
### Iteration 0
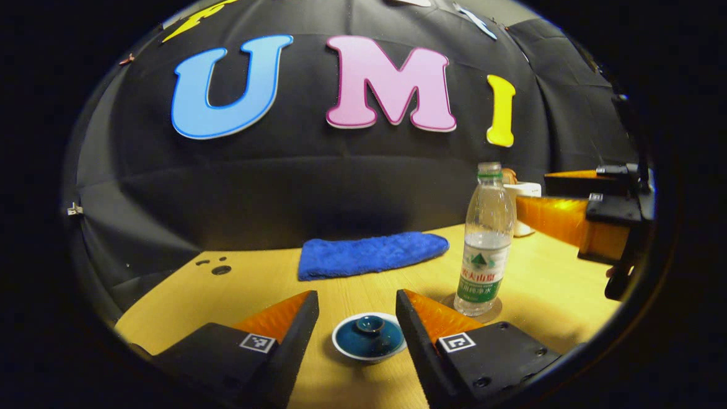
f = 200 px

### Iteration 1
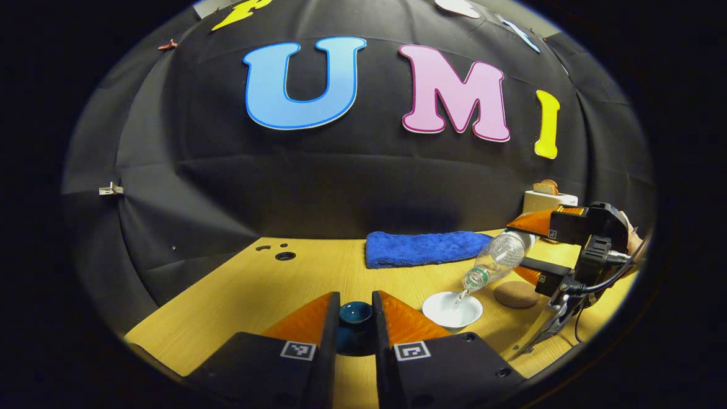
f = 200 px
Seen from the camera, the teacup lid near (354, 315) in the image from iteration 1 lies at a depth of 0.11 metres.
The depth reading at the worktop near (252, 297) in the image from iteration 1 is 0.25 metres.
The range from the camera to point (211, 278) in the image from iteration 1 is 0.28 metres.
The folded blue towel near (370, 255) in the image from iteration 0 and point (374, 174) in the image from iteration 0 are 0.21 metres apart.
